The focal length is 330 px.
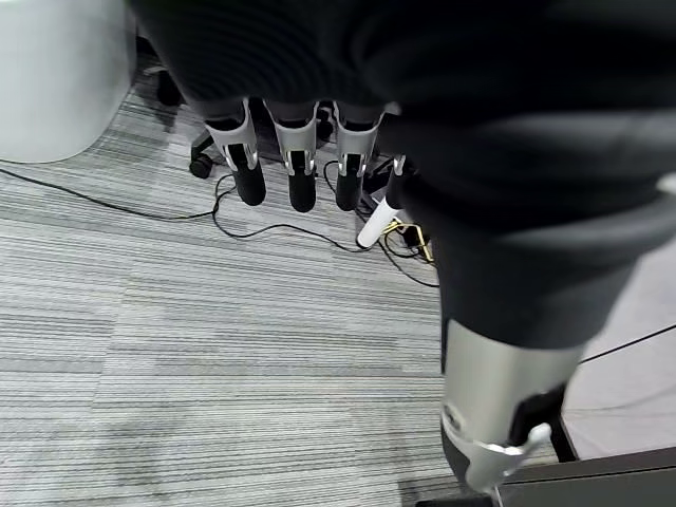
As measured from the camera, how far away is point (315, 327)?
0.770 meters

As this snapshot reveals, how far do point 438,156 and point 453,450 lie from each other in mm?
102

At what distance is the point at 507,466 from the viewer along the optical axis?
110 millimetres

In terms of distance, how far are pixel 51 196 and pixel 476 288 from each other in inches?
36.12

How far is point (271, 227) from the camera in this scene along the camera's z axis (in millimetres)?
885

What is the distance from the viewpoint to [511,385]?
9.9cm

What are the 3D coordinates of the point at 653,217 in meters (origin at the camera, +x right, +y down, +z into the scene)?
(0.059, -0.010, 0.062)

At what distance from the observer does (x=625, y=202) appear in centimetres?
6.1

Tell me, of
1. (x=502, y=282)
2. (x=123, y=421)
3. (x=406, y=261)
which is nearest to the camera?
(x=502, y=282)

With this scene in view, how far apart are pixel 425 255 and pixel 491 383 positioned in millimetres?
974

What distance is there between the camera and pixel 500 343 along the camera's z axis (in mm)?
94

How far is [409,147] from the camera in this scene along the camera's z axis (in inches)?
2.74

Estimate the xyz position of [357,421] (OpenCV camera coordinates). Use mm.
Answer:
(30, 312, 690)

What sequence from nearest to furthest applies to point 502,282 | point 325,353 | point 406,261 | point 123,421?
point 502,282, point 123,421, point 325,353, point 406,261

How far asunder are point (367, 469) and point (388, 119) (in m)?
0.716

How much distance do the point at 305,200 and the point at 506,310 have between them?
0.381 feet

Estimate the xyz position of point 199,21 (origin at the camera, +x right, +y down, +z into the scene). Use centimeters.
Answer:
(-2.7, -4.7, 6.3)

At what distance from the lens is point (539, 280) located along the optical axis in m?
0.076

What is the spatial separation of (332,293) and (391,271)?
20.8cm

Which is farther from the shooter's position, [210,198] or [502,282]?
[210,198]

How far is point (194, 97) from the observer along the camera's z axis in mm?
83

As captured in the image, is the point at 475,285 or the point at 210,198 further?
the point at 210,198
